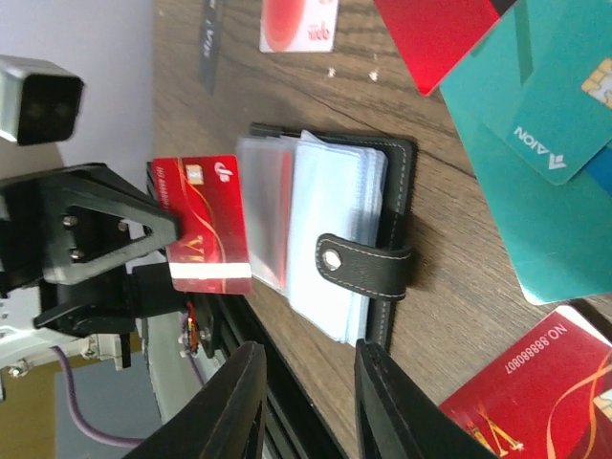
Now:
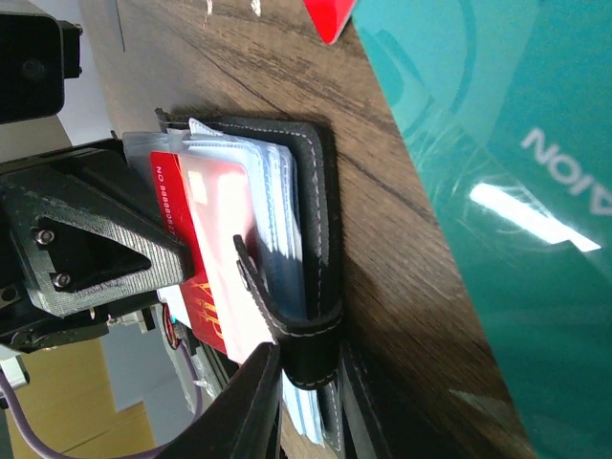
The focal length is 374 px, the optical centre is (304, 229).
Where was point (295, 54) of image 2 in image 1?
[398, 101]
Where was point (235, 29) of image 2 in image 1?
[352, 86]
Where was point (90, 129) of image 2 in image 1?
[130, 158]
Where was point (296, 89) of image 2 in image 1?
[395, 118]
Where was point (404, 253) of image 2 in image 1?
[453, 197]
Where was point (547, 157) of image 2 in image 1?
[523, 137]
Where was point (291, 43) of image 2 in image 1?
[396, 95]
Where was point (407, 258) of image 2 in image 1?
[455, 198]
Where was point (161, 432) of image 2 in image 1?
out of view
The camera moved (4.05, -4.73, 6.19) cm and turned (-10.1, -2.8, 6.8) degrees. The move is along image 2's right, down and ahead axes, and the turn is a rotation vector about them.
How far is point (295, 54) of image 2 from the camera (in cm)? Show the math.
In image 1: (398, 101)
Lens distortion: small
With the camera's turn undone = (398, 101) rotated by (10.1, 2.8, -6.8) degrees = (405, 7)
Parallax in x = 405 - 295 = 110 px
Pixels from centre = 405 - 304 = 101 px
Depth = (focal length * move right - pixels from centre * move ahead) / parallax = (374 * 4.05 - 101 * 6.19) / 110 = (1514.7 - 625.19) / 110 = 889.51 / 110 = 8.1 cm
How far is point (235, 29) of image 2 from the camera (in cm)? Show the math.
In image 1: (352, 86)
Lens distortion: small
With the camera's turn undone = (352, 86) rotated by (10.1, 2.8, -6.8) degrees = (353, -4)
Parallax in x = 353 - 235 = 118 px
Pixels from centre = 353 - 304 = 49 px
Depth = (focal length * move right - pixels from centre * move ahead) / parallax = (374 * 4.05 - 49 * 6.19) / 118 = (1514.7 - 303.31) / 118 = 1211.39 / 118 = 10.3 cm
